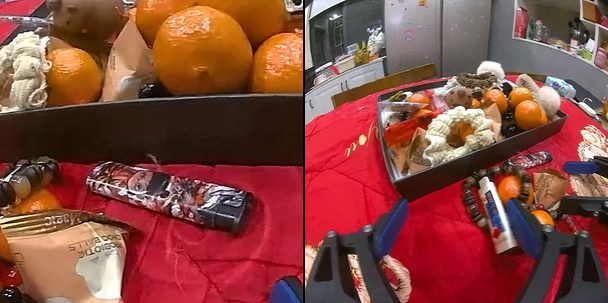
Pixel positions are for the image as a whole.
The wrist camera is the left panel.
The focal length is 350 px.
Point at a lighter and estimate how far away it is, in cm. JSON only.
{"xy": [171, 196], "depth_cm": 14.4}
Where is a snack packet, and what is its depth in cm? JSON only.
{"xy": [75, 278], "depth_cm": 11.1}
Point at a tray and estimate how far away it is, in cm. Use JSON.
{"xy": [216, 136], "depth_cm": 14.4}
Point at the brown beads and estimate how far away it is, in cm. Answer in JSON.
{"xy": [12, 193], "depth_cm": 14.0}
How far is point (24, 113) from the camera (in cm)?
16.8
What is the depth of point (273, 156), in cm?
14.3
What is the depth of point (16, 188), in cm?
14.2
